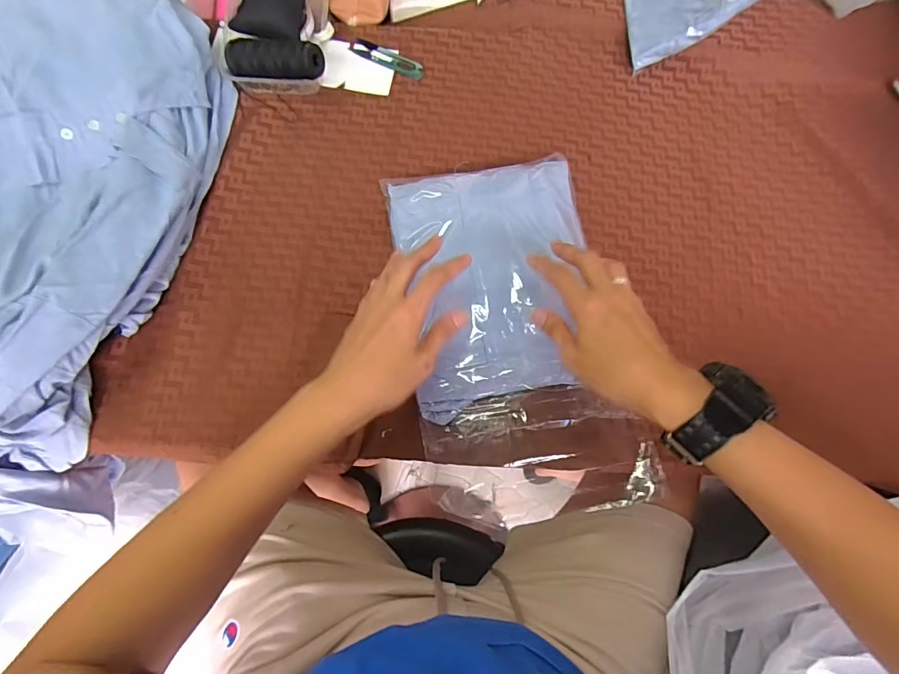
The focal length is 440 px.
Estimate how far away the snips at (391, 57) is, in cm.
57.5
